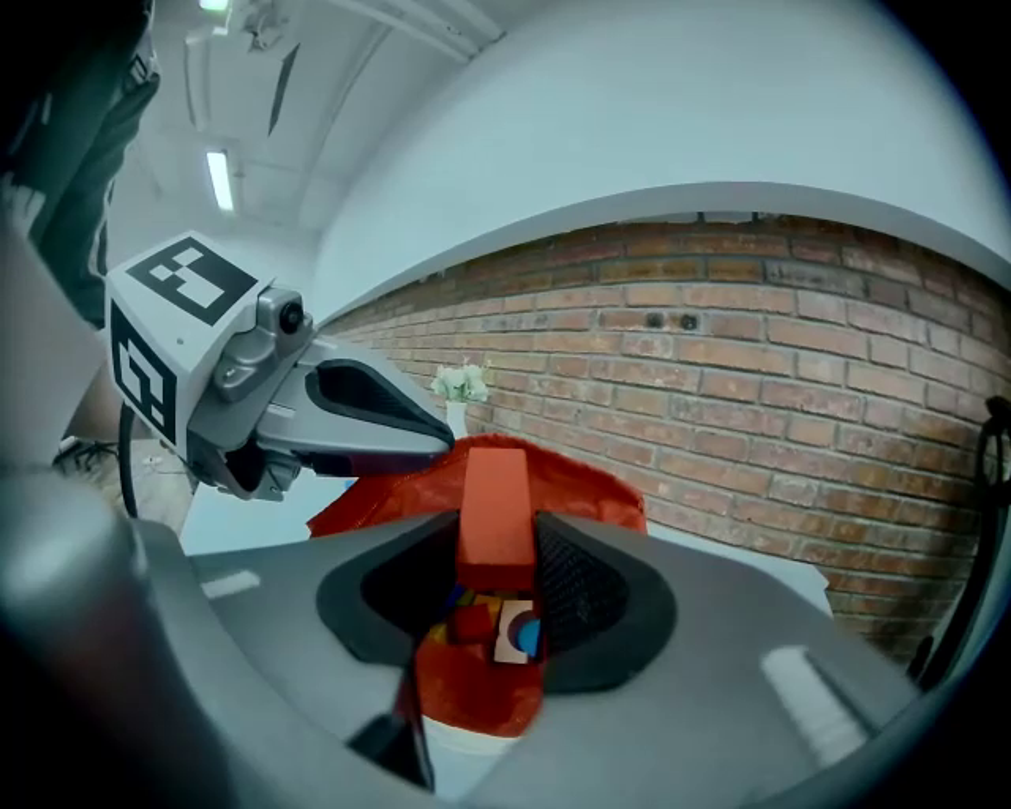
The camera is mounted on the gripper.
The long red toy block at x=493, y=492 measures 1 in across.
